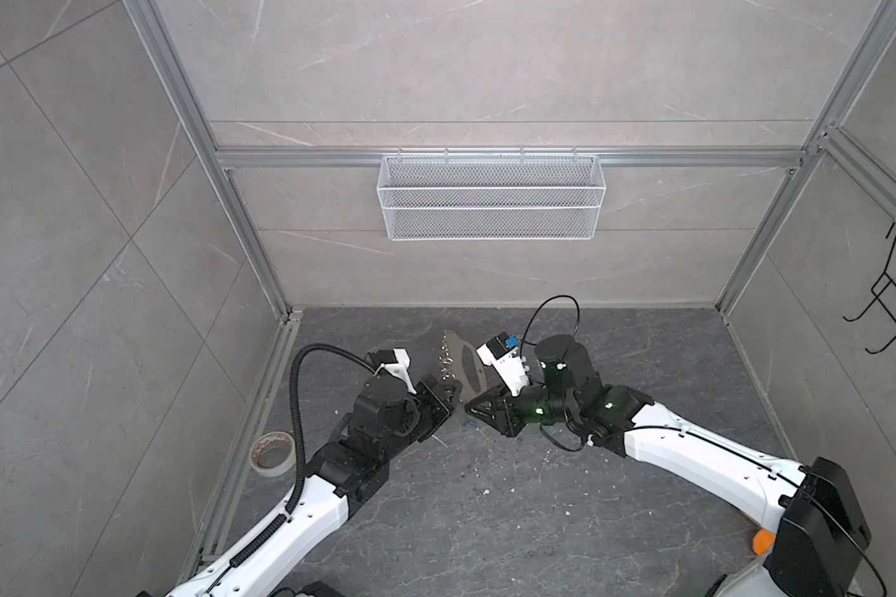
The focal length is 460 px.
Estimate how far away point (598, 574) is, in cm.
81.8
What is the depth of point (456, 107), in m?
0.870
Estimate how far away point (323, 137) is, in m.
0.912
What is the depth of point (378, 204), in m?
0.884
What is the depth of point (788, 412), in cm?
104.5
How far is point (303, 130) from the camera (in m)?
0.902
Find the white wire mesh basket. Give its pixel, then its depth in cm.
(538, 202), 89.7 cm
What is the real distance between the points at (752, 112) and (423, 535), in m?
1.017
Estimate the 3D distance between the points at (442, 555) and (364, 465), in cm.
36.4
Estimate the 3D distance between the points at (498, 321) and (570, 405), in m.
0.610
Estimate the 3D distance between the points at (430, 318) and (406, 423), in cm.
62.1
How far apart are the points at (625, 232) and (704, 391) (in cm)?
41.1
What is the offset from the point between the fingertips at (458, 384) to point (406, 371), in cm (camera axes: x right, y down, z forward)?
-7.8, -2.4, -6.2
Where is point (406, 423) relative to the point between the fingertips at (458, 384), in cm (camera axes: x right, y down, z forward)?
-6.0, 3.9, -16.2
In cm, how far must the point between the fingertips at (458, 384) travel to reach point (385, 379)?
19.6
